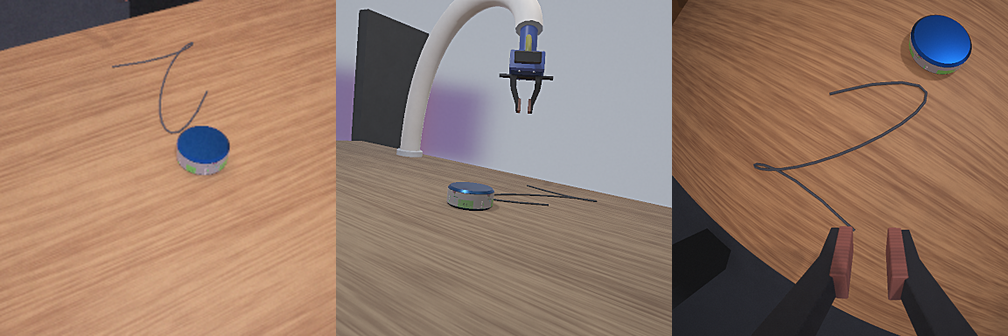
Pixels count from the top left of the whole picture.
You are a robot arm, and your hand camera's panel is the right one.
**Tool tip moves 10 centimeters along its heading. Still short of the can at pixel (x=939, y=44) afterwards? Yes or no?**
Yes.

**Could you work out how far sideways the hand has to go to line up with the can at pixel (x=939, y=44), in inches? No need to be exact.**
It comes to 3 inches right.

